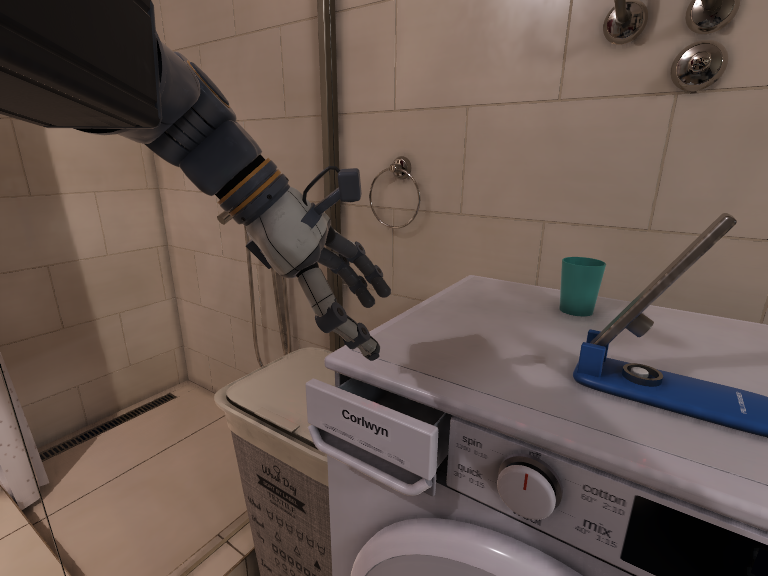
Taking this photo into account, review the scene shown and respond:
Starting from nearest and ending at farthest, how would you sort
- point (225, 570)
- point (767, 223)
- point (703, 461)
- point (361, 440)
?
point (703, 461)
point (361, 440)
point (767, 223)
point (225, 570)

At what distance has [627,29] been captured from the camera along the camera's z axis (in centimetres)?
74.8

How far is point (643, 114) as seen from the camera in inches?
30.61

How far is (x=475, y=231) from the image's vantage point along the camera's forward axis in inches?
40.27

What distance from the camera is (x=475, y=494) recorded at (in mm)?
465

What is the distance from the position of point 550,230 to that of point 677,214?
23.2 cm

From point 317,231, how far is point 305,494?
65.3 cm

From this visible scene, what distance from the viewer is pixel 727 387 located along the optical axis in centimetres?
45.9

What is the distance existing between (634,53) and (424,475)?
826 mm

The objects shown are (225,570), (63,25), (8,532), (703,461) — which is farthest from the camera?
(8,532)

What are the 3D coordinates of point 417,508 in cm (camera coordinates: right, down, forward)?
(4.3, 28.3, 52.7)

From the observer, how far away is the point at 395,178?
1113mm

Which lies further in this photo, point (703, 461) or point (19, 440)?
point (19, 440)

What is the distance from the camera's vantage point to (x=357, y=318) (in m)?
1.319

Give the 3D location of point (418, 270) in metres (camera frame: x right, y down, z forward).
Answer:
(0.096, -0.049, 1.145)

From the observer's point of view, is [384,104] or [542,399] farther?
[384,104]

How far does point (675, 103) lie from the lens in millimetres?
748

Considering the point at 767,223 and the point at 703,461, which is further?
the point at 767,223

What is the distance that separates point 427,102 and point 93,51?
0.933m

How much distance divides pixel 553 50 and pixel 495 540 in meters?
0.877

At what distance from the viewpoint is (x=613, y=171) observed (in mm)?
827

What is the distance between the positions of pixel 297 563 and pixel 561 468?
2.552 feet

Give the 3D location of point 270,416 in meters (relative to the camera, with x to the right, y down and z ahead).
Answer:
(-0.226, 0.255, 0.817)
